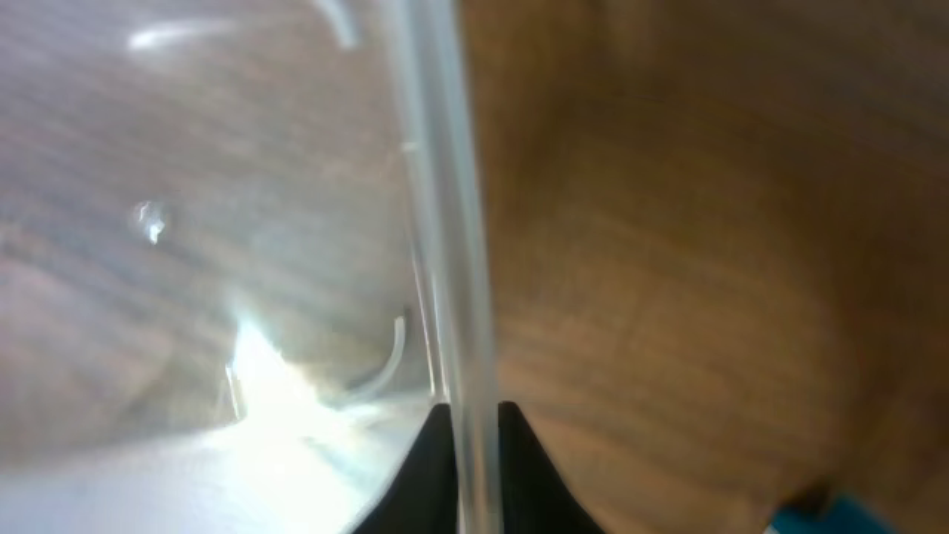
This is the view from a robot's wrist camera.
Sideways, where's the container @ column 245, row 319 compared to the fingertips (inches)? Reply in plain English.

The left/right gap between the gripper fingers and the container @ column 245, row 319 measures 3.1 in to the left.

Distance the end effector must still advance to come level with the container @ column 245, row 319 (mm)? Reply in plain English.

Depth-wise, along the approach, the container @ column 245, row 319 lies in front of the fingers by 71 mm.

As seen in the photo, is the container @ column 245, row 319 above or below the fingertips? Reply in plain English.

In the photo, the container @ column 245, row 319 is above the fingertips.

